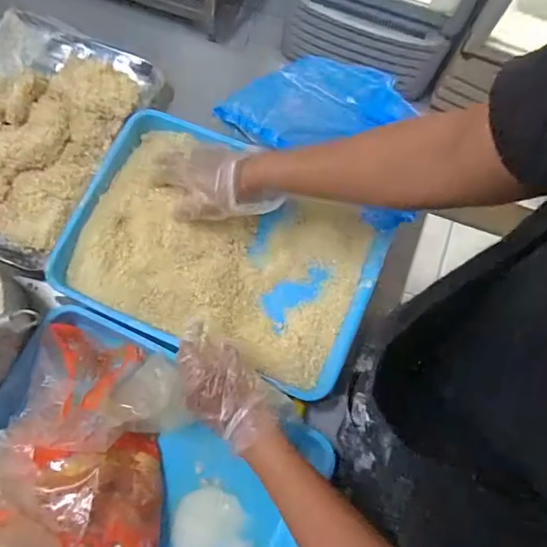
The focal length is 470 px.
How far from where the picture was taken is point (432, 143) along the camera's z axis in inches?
17.65

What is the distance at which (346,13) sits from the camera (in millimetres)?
1548

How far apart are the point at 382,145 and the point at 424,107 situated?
134.0 cm

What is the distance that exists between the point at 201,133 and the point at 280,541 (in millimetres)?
560

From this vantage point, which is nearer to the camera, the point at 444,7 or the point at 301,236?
the point at 301,236

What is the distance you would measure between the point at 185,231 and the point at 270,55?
4.743ft

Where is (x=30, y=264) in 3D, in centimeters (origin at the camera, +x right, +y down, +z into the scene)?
(-33.9, -1.2, 62.6)

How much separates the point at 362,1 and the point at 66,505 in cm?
156.4

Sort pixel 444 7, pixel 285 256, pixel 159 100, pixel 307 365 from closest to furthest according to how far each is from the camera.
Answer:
pixel 307 365 → pixel 285 256 → pixel 159 100 → pixel 444 7

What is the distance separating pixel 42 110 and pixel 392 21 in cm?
121.6

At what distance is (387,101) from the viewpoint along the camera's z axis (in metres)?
0.699

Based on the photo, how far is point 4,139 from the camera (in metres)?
0.652

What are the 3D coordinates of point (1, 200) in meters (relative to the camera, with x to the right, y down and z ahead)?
(-0.380, -0.101, 0.629)

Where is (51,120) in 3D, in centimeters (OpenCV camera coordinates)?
(-32.4, -22.0, 66.9)

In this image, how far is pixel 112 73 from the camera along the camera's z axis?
0.729 meters

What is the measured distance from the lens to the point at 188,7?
170.4 cm

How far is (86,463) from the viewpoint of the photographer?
50.5 cm

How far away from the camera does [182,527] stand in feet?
1.840

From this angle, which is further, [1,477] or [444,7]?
[444,7]

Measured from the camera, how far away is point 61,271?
62.3 centimetres

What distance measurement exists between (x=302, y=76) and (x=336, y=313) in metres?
0.357

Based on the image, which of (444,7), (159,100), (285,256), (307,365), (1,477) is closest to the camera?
(1,477)

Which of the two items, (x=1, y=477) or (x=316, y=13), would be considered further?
(x=316, y=13)
